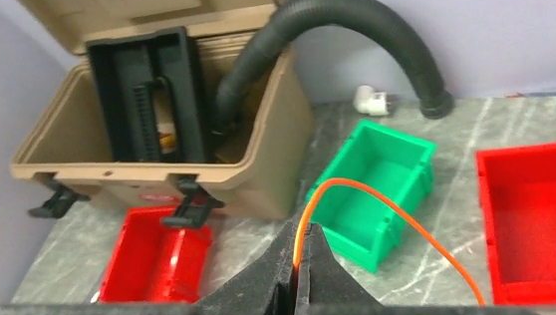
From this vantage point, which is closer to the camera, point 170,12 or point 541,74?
point 541,74

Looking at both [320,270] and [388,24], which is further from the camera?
[388,24]

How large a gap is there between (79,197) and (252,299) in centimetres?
69.7

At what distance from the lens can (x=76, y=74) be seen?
2.689 ft

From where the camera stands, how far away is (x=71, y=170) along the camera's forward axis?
65.5 centimetres

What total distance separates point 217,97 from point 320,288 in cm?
62.9

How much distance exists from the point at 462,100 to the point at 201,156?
1.381ft

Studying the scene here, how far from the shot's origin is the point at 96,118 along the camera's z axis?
2.789 feet

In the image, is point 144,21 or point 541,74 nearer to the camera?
point 541,74

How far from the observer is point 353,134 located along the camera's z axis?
60.8cm

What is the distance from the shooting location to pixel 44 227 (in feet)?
2.967

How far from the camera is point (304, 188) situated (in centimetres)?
68.9

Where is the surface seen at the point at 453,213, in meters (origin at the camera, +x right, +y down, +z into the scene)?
(0.240, 0.077, 0.566)

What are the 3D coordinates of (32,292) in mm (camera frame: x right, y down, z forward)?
(-436, 242, 801)

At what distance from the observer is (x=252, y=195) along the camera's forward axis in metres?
0.595

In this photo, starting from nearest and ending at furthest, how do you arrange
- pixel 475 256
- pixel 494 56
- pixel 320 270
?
pixel 320 270, pixel 475 256, pixel 494 56

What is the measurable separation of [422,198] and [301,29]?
28.4cm

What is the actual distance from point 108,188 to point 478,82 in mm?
597

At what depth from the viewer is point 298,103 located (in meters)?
0.671

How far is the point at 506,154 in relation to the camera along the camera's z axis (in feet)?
1.634

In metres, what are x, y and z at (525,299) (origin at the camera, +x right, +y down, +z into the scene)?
(0.271, 0.155, 0.443)

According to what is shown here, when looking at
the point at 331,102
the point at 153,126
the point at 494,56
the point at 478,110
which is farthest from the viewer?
the point at 331,102

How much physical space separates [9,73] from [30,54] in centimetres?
5.9
